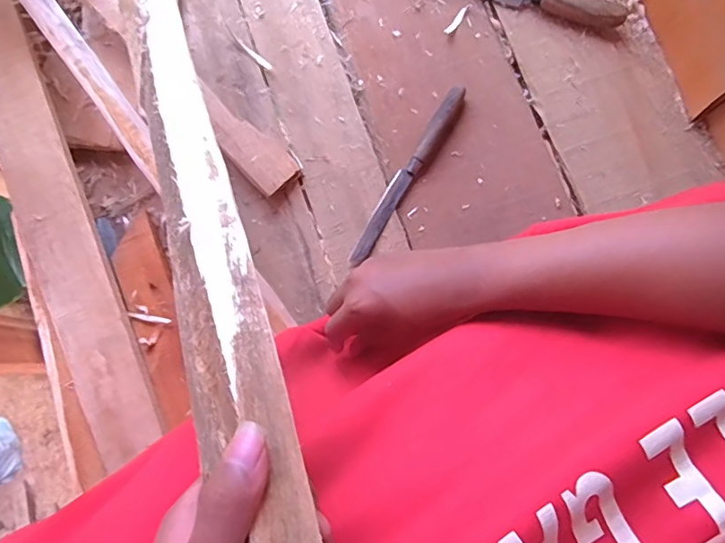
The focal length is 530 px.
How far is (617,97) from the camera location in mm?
557

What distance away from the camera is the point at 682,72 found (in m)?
0.545

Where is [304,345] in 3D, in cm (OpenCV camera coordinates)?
(-5.1, 6.5, 47.6)

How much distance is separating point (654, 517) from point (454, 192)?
345 mm

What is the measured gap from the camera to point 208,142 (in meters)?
0.321

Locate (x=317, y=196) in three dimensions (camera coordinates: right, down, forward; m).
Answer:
(-0.047, -0.079, 0.562)

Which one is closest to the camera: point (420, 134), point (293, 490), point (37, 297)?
point (293, 490)

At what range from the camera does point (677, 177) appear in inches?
21.41

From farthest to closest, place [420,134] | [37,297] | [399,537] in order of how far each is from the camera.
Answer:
1. [420,134]
2. [37,297]
3. [399,537]

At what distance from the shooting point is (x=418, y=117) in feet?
1.878

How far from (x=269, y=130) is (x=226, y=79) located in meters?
0.076

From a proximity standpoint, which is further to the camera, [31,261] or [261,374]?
[31,261]

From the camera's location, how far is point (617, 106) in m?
0.556

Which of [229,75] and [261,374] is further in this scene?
[229,75]

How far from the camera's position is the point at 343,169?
1.840 ft

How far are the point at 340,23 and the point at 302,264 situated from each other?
10.90 inches

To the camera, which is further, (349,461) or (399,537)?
(349,461)

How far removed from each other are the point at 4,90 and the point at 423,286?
1.473 ft

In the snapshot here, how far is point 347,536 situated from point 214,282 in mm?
166

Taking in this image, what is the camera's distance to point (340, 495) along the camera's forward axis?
33.0cm

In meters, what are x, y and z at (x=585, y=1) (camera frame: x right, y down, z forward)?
(0.242, -0.293, 0.561)

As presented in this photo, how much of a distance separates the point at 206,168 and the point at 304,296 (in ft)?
0.824

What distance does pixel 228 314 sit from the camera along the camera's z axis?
26.6cm
